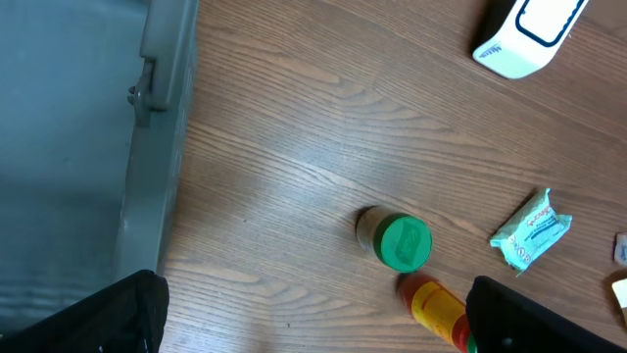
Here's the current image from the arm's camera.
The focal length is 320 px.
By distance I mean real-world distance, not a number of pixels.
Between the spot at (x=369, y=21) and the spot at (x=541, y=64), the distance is twenty-four centimetres.
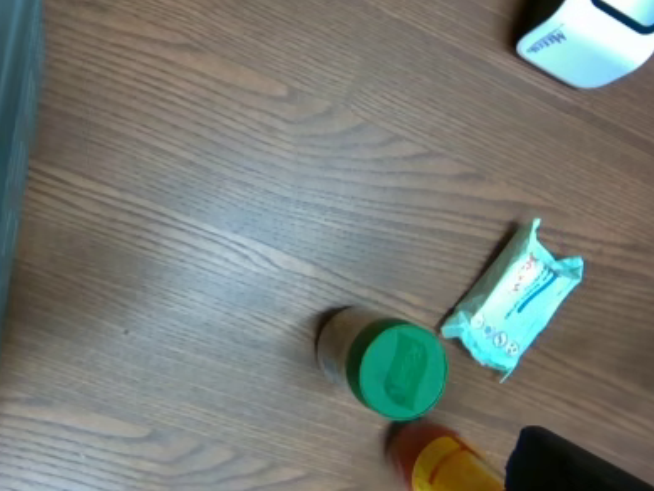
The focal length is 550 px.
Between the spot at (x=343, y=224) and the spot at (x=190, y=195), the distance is thirteen centimetres.
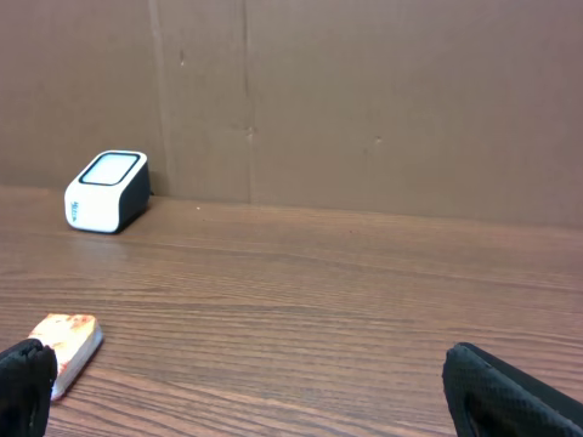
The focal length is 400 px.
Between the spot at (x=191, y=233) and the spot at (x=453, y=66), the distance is forty-two centimetres.
